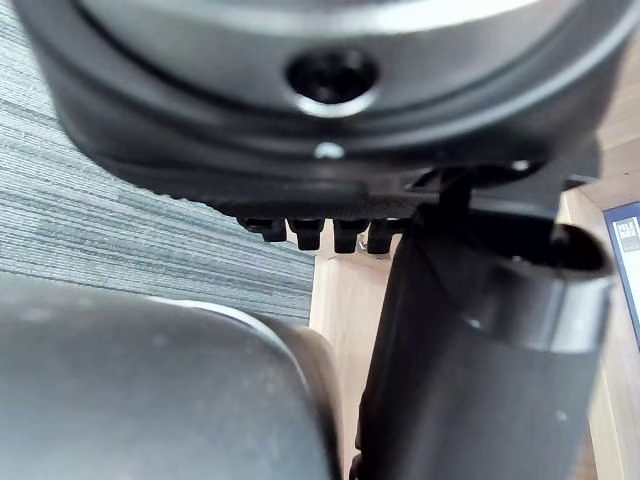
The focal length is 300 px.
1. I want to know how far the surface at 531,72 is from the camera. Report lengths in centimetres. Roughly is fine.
5 cm.
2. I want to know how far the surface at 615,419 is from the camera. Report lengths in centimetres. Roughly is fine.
21 cm.
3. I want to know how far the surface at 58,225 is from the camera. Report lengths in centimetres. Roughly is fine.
41 cm.
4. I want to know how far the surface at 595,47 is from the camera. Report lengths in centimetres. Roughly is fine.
4 cm.
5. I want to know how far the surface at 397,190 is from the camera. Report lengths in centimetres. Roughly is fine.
6 cm.
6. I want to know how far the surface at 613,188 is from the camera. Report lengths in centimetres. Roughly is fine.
30 cm.
